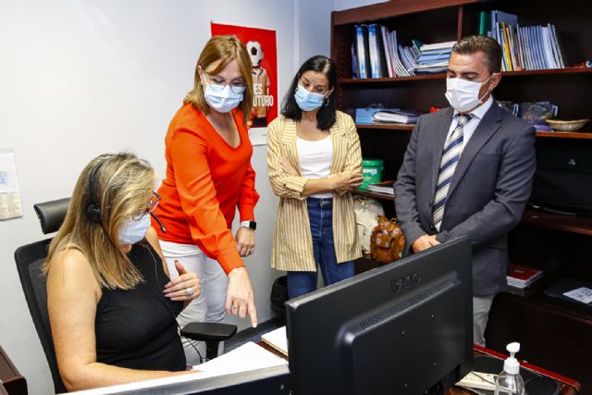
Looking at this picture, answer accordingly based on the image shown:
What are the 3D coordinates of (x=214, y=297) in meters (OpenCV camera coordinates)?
(-0.34, 0.41, 1.94)

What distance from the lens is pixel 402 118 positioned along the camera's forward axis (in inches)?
109

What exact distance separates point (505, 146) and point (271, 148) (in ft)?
3.48

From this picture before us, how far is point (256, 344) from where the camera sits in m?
1.35

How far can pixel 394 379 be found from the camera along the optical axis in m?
0.78

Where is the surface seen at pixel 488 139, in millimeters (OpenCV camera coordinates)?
(745, -225, 1822)

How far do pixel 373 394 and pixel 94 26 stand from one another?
83.1 inches

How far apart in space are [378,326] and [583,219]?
1.90 m

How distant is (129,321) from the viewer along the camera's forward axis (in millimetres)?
1270

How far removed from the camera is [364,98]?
3.23m

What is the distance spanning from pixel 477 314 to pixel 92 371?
58.0 inches

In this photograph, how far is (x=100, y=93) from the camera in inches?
88.9

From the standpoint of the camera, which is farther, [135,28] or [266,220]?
[266,220]

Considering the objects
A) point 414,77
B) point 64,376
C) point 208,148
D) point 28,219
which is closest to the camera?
point 64,376

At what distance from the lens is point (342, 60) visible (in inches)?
120

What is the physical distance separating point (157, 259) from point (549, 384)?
1.16 metres

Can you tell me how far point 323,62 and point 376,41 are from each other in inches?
28.7

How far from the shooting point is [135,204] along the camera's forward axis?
51.1 inches

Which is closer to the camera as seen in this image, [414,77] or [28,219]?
[28,219]

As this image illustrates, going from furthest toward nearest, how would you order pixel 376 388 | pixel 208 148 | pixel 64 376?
pixel 208 148, pixel 64 376, pixel 376 388

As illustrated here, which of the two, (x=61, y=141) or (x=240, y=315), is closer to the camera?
(x=240, y=315)

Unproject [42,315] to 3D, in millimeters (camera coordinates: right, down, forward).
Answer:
(-696, 325, 1293)

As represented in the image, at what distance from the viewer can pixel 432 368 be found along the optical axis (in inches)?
34.2
